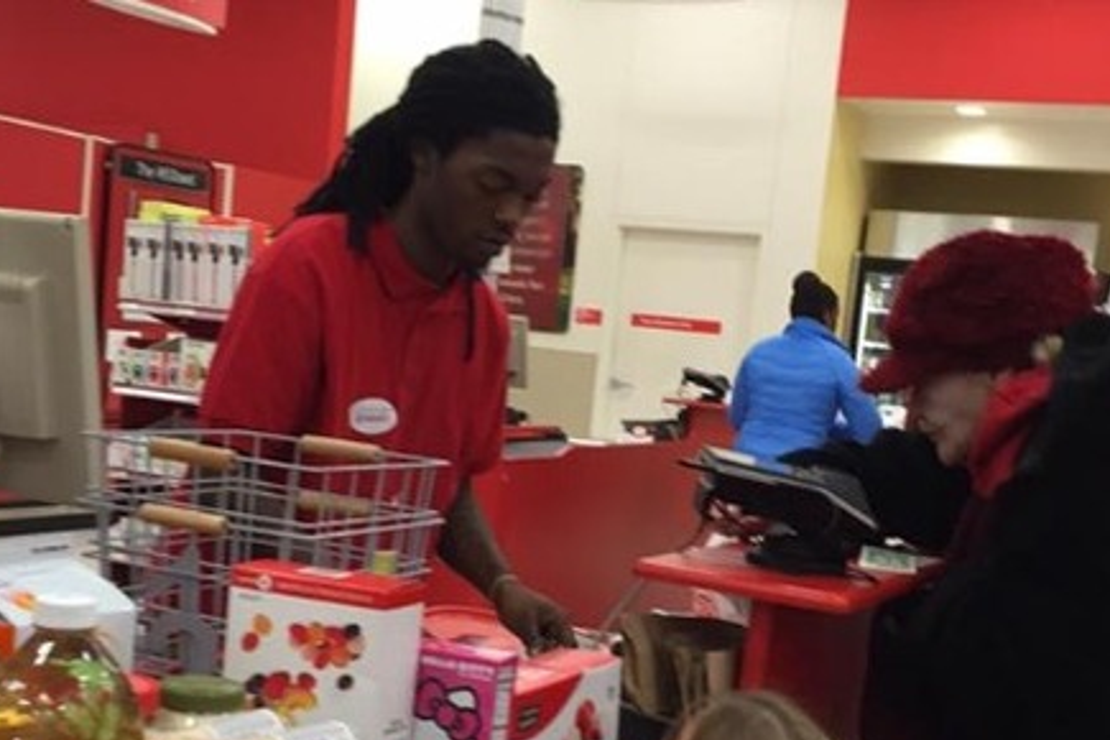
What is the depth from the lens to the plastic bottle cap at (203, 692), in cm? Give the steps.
Edges: (159, 694), (247, 694)
Physical span across the line of sight ≈ 6.9 cm
Span in pixels = 247 − 159 = 88 px
Focal length ≈ 1600 px
Distance from the camera = focal length × physical span ÷ span in pixels = 1600 × 6.9 ÷ 88 = 125.5 cm
